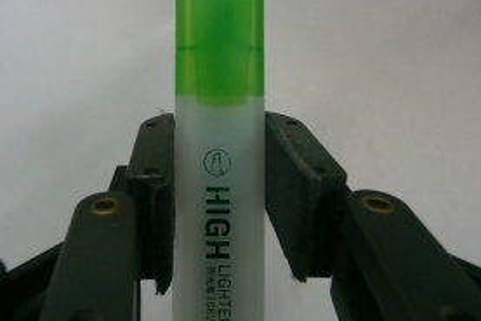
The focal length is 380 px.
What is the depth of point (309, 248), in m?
0.07
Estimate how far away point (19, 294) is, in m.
0.06
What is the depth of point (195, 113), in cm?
8.7
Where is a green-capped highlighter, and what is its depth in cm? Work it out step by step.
Position in the image: (219, 78)
Edges: (176, 137), (263, 137)
Span in pixels = 263 - 176 = 87 px
Real span ≈ 2.0 cm
Distance = focal length * real span / span in pixels = 380 * 2.0 / 87 = 8.7 cm
